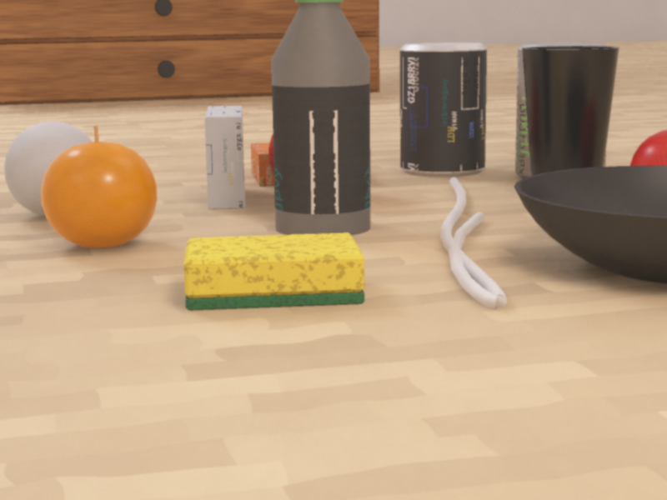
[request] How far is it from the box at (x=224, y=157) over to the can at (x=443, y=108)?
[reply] around 22.0 cm
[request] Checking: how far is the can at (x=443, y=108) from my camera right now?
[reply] around 94.9 cm
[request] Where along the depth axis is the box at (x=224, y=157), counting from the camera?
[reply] around 81.8 cm
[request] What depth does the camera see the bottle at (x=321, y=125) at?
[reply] around 70.5 cm
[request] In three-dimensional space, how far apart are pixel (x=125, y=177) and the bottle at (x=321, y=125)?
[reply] around 12.5 cm
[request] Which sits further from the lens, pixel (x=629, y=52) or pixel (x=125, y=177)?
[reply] pixel (x=629, y=52)
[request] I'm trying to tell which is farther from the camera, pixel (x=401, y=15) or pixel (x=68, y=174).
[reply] pixel (x=401, y=15)
